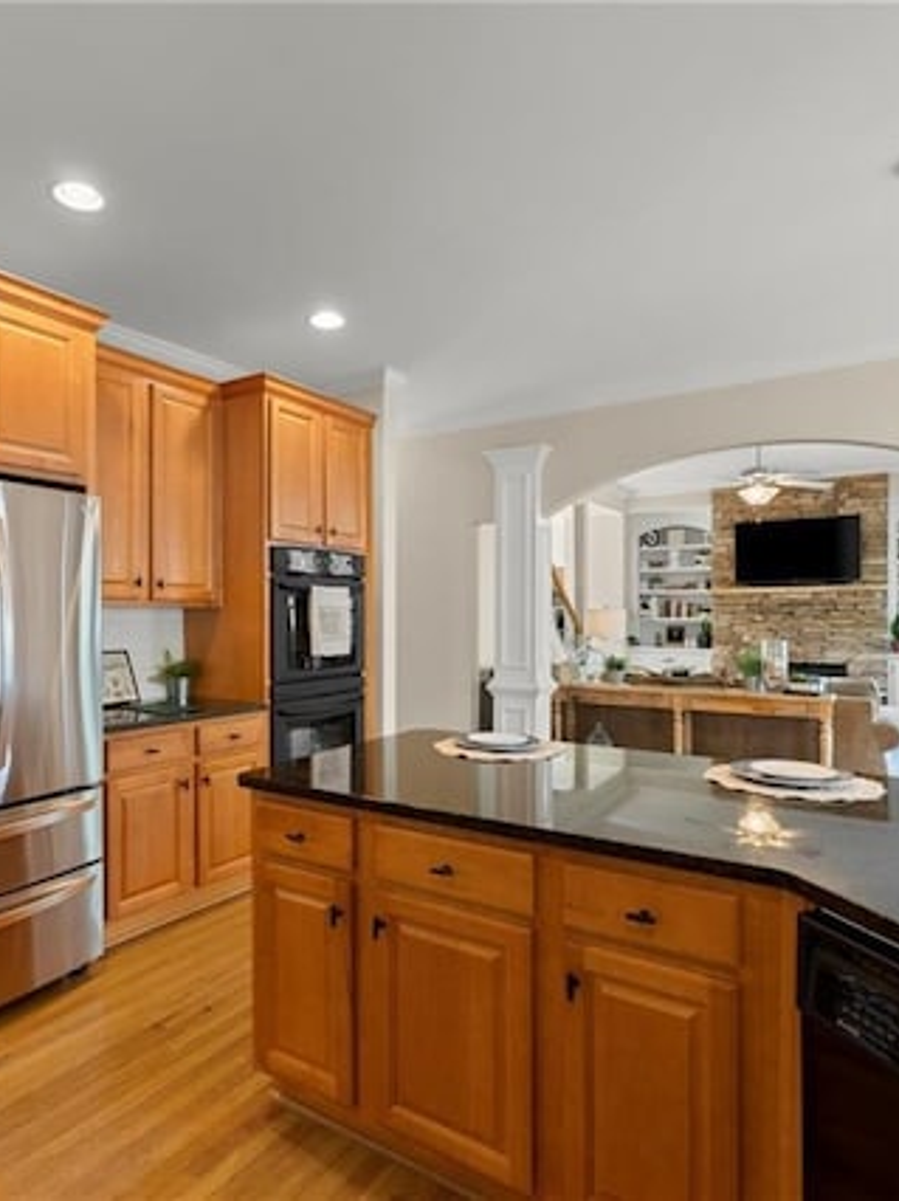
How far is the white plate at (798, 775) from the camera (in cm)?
198.5
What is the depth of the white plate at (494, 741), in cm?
244.0
